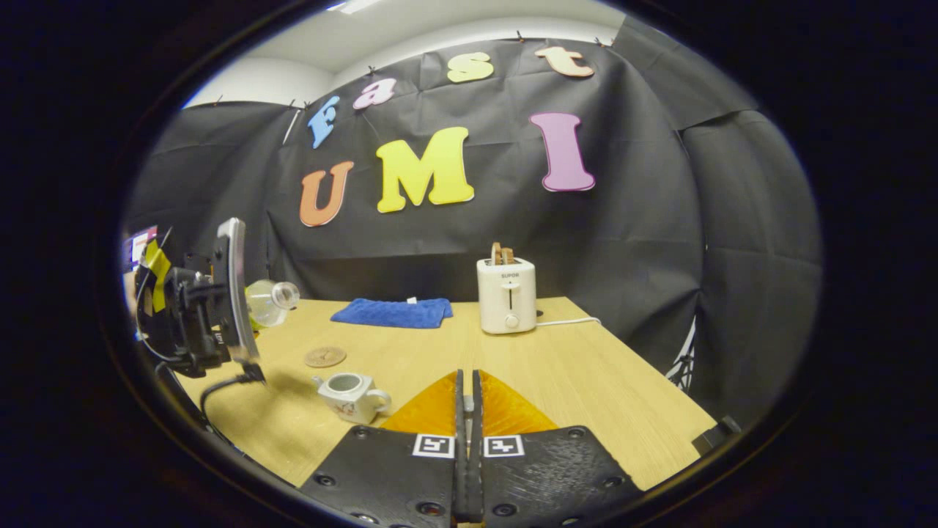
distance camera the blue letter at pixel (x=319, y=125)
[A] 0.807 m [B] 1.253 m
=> [A] 0.807 m
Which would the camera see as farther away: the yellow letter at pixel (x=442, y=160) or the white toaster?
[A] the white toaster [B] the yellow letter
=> [B] the yellow letter
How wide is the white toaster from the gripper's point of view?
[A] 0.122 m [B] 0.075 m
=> [A] 0.122 m
